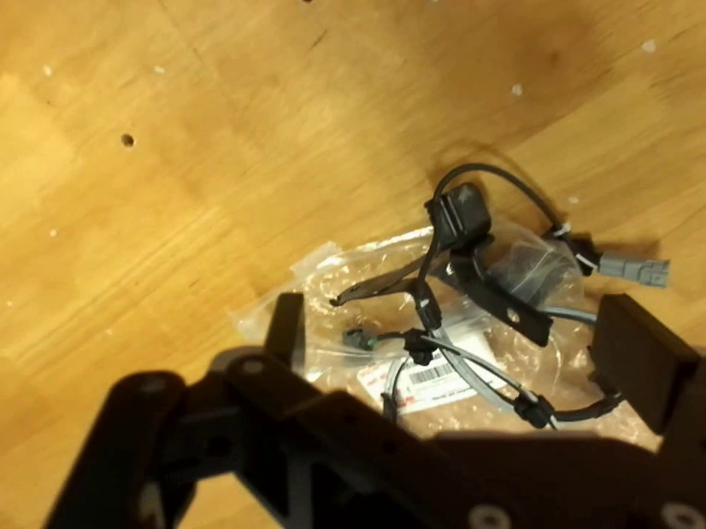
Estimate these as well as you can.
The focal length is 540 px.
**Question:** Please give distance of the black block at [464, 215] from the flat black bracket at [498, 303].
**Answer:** Roughly 6.3 centimetres in a straight line.

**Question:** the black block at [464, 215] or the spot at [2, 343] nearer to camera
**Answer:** The black block at [464, 215] is in front.

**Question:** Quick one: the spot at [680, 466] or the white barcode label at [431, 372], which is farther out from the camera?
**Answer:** Looks like the white barcode label at [431, 372].

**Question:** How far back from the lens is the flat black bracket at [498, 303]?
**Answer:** Close to 35.9 centimetres.

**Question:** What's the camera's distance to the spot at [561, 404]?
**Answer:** Looks like 39.6 centimetres.

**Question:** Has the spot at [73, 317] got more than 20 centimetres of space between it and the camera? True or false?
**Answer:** true

